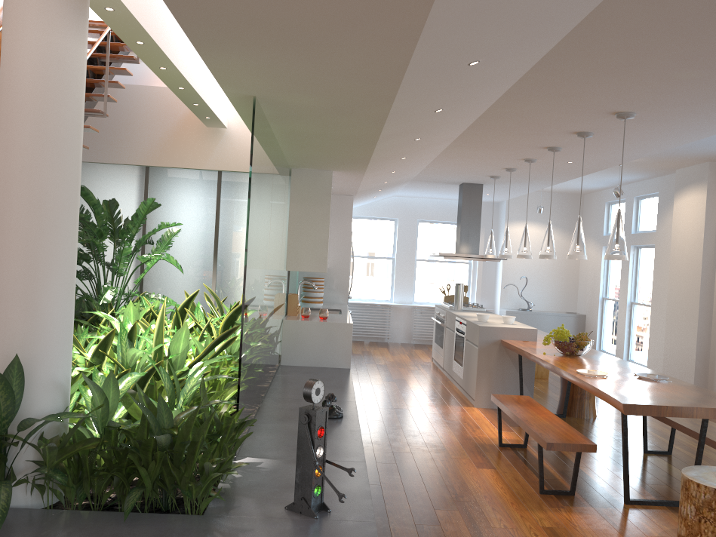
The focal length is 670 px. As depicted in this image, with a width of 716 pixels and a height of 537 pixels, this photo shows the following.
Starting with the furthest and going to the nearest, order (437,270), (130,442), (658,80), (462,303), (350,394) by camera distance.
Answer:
(437,270) > (462,303) > (350,394) > (658,80) > (130,442)

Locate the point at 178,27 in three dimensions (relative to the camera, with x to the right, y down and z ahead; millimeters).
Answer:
(-1251, -1680, 4677)

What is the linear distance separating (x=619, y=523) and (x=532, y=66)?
8.67 ft

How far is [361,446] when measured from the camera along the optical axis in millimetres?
3850

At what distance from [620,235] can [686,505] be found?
1.76 m

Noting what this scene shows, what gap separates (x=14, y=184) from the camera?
2.70 m

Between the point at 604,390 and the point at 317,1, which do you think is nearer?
the point at 317,1

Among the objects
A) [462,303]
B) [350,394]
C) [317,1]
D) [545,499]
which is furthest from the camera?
[462,303]

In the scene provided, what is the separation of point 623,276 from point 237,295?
18.3 feet

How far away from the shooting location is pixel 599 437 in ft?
19.2

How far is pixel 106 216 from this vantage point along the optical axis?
584 cm

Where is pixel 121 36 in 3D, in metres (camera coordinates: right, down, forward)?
(-1.43, -1.40, 4.06)

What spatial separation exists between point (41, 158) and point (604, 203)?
29.9 feet

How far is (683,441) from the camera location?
19.2 ft

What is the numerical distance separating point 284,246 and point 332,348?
1120 mm

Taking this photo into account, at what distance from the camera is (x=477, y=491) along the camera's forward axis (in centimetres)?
428

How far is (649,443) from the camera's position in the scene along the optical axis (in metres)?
5.72

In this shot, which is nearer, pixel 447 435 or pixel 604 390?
pixel 604 390

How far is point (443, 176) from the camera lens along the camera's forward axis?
837cm

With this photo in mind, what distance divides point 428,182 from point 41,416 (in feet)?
22.9

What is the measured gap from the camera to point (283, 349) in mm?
6452

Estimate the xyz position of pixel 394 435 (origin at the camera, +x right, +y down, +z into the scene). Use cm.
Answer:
(30, 138, 552)

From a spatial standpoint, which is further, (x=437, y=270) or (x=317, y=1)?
(x=437, y=270)
